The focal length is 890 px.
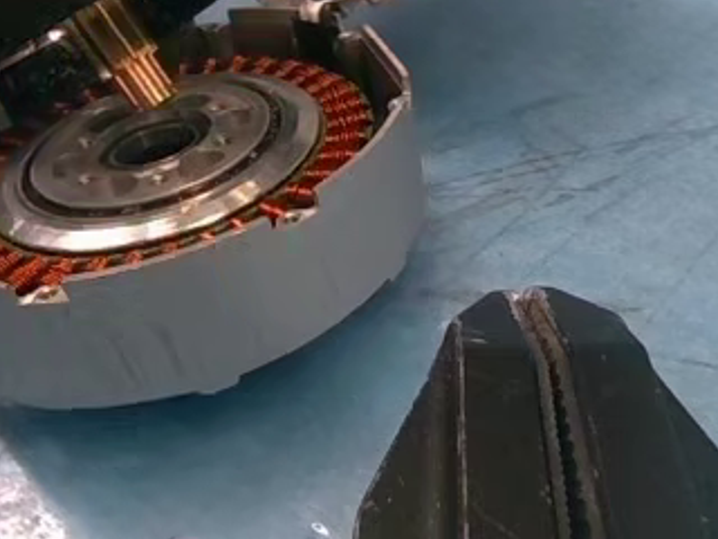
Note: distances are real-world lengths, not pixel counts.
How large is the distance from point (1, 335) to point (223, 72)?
0.074 m

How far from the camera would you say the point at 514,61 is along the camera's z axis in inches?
8.82

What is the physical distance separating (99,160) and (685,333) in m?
0.109

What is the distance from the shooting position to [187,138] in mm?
164

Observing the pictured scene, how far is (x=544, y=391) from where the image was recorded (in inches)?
3.02

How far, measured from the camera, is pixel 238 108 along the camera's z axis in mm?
166

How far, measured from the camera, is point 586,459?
0.069 m

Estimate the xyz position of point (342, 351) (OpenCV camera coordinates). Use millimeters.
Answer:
(-3, 15, 165)

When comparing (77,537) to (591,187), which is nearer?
(77,537)

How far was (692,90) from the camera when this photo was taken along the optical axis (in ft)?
0.678

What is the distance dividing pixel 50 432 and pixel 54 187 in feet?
0.145

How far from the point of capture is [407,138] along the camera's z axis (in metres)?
0.152

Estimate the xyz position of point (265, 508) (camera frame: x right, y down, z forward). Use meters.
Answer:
(-0.015, 0.038, 0.144)

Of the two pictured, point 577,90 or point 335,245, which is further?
point 577,90

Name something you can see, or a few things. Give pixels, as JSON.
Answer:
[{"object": "motor housing", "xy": [151, 243]}]

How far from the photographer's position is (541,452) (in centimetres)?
7.1

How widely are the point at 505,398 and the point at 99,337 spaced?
76 mm

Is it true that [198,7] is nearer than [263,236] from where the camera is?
No
